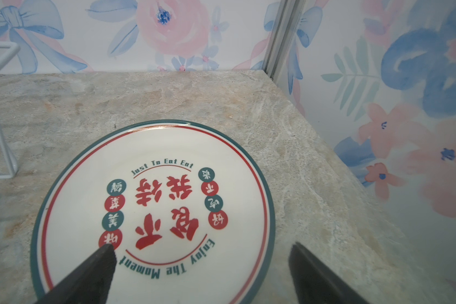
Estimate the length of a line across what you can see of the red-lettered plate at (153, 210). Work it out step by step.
Actual span ≈ 19.7 cm
Edges: (36, 216), (274, 216)
Apparent span = 274 − 36 = 238 px
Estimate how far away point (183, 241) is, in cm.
16.0
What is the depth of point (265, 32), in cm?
41.8
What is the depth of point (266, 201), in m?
0.171
